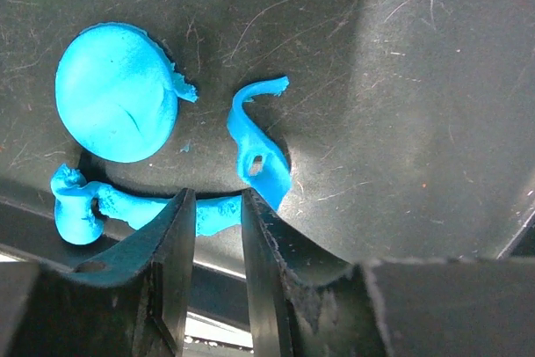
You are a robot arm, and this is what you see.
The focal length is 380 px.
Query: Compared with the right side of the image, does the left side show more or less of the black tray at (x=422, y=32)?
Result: less
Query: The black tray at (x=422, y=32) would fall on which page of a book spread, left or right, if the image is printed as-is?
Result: right
